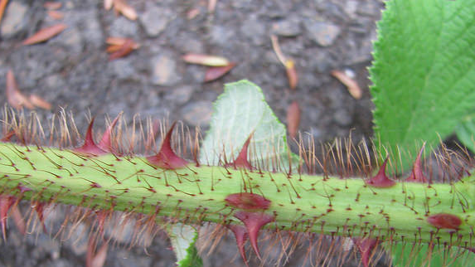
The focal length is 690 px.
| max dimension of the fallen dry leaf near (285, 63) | 0.6 inches |
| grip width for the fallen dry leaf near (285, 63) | 0.1 inches |
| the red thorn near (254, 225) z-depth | 4.4 inches |
